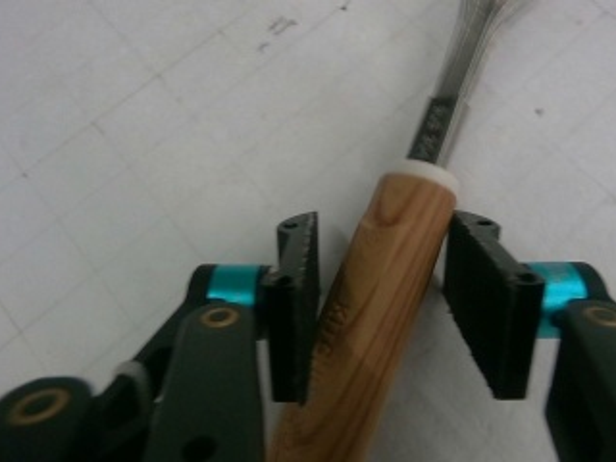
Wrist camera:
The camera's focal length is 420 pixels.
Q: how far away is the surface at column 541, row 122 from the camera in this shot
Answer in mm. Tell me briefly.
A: Close to 114 mm.
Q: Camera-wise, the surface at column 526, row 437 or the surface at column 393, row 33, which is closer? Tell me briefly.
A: Closer: the surface at column 526, row 437
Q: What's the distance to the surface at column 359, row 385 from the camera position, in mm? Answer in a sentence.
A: It's roughly 81 mm from the lens.
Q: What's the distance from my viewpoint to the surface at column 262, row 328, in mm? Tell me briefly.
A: Close to 72 mm.
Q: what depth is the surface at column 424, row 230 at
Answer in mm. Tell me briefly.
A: About 85 mm from the camera.
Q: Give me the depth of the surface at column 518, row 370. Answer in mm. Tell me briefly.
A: 69 mm from the camera.
